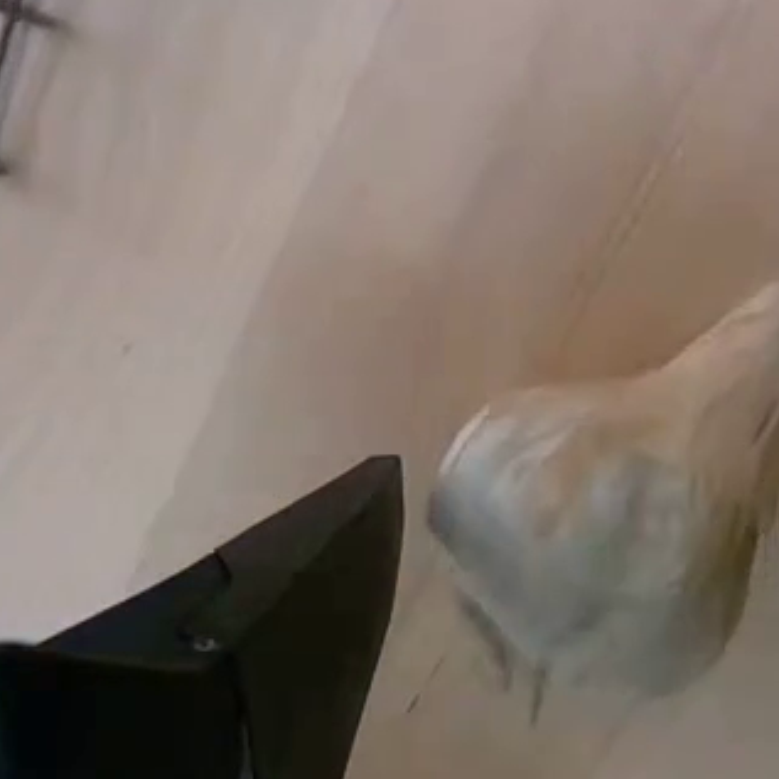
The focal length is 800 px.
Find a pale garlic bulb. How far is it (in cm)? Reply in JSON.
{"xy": [613, 507], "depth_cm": 10.1}
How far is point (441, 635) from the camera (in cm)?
15.2
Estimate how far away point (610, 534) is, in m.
0.101
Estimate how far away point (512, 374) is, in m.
0.140
